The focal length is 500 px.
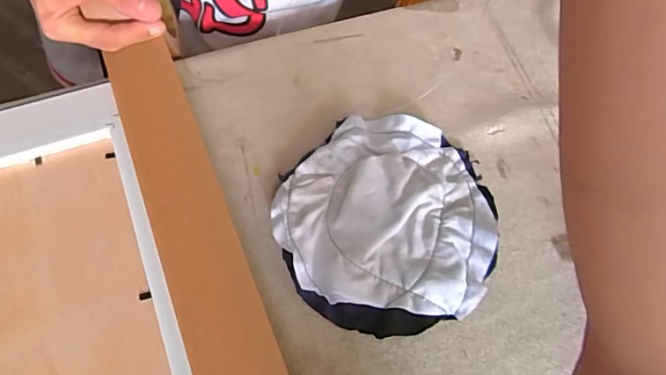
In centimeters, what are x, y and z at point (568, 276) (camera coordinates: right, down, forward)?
(15.8, 6.0, 34.8)

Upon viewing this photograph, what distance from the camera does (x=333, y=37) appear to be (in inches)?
17.42

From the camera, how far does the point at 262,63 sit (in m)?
0.417

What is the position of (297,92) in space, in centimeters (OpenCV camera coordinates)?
(-2.9, -7.8, 40.6)

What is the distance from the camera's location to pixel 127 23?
36.6cm

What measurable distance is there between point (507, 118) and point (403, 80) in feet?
0.293

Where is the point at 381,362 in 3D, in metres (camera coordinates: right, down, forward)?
(0.029, 0.106, 0.309)

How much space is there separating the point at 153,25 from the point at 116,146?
0.331ft

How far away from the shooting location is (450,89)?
0.426 m

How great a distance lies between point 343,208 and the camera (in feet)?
1.127

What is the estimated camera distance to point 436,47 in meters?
0.448

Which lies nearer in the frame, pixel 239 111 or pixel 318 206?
pixel 318 206

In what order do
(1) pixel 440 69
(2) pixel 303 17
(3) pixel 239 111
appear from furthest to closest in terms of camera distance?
(2) pixel 303 17, (1) pixel 440 69, (3) pixel 239 111

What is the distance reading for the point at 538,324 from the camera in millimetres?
331

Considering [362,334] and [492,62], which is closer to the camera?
[362,334]

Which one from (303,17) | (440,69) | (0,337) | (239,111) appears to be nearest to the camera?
(0,337)

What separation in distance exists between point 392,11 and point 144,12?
22.7 cm

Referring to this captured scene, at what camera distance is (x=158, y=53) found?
0.375 metres

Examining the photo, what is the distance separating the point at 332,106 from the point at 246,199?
0.106 metres

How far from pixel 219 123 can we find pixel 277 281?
137mm

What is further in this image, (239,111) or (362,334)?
(239,111)

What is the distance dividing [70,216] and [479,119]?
1.026 ft

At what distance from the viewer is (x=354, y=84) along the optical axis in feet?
1.369
